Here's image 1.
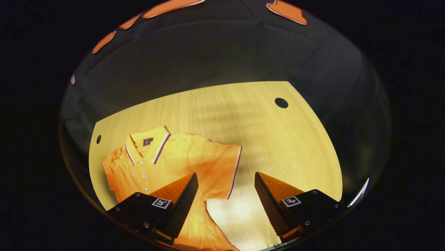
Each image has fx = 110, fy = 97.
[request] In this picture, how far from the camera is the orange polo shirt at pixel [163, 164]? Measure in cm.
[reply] The orange polo shirt at pixel [163, 164] has a depth from the camera of 25.0cm.
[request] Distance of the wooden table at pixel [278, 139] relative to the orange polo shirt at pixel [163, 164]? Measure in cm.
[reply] The distance of the orange polo shirt at pixel [163, 164] from the wooden table at pixel [278, 139] is about 31.7cm.
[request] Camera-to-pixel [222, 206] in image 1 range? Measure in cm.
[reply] The camera sees pixel [222, 206] in image 1 at a depth of 19.5cm.
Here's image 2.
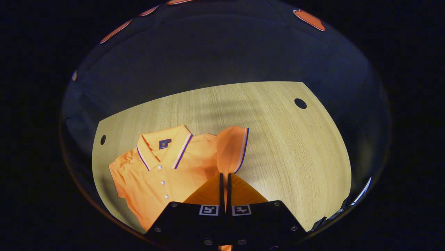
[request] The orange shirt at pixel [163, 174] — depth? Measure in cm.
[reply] The camera depth at the orange shirt at pixel [163, 174] is 22.7cm.
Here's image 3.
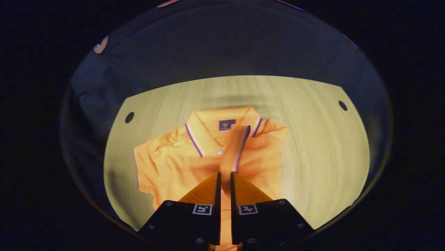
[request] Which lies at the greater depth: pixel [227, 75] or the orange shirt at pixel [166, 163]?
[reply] Comparing the orange shirt at pixel [166, 163] and pixel [227, 75], the more distant object is pixel [227, 75].
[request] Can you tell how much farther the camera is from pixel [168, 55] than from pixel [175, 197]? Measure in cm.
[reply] Measured from the camera, pixel [168, 55] sits behind pixel [175, 197] by 4.9cm.
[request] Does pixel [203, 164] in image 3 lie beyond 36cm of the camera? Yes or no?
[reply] No
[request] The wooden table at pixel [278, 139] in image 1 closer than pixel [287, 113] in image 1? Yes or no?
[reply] Yes
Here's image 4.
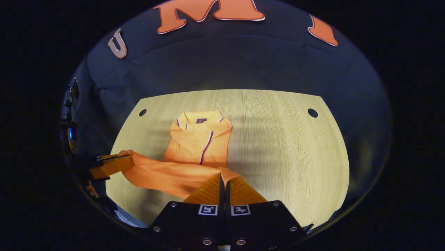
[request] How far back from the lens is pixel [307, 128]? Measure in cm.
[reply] The camera sees pixel [307, 128] at a depth of 31.7cm.
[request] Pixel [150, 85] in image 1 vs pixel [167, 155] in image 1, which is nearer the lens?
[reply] Weighing pixel [150, 85] in image 1 against pixel [167, 155] in image 1 for camera distance, the nearer is pixel [167, 155] in image 1.
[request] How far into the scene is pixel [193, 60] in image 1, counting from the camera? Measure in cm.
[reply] From where the picture was taken, pixel [193, 60] in image 1 is about 26.5cm away.
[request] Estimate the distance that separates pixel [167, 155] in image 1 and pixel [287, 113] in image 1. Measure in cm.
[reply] Pixel [287, 113] in image 1 lies at a distance from pixel [167, 155] in image 1 of about 39.0cm.
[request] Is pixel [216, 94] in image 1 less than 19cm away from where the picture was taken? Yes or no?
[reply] No
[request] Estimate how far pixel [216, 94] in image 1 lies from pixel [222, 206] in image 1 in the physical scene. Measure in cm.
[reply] Pixel [216, 94] in image 1 lies at a distance from pixel [222, 206] in image 1 of about 37.5cm.
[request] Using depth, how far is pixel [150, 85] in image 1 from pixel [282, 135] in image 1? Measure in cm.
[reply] The straight-line distance between pixel [150, 85] in image 1 and pixel [282, 135] in image 1 is 47.2cm.
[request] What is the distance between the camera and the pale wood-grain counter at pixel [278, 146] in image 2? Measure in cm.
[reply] The pale wood-grain counter at pixel [278, 146] in image 2 appears at a camera distance of 25.4cm.
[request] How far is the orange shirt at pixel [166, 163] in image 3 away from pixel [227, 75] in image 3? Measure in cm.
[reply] A straight line from the orange shirt at pixel [166, 163] in image 3 to pixel [227, 75] in image 3 would be 34.9cm long.
